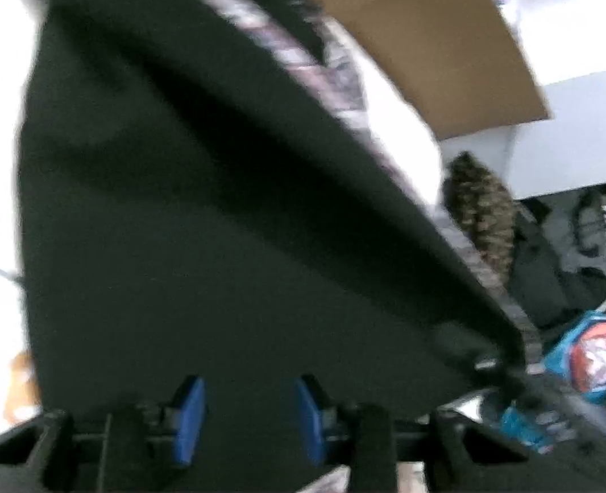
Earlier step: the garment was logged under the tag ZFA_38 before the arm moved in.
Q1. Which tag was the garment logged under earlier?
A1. The garment was logged under the tag ZFA_38.

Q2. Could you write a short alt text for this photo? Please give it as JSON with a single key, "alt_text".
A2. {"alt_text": "Wrist-camera view of a large piece of dark fabric filling most of the frame, with two blue-tipped gripper fingers at the bottom edge and assorted items at the right."}

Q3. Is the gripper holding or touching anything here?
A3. The open fingers have nothing clearly gripped between them, though dark fabric is right in front of them and it's hard to tell if they touch it.

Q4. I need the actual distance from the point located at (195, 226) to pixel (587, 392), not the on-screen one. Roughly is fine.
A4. 575 mm

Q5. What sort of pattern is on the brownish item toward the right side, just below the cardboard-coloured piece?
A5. Dark spots, like leopard print

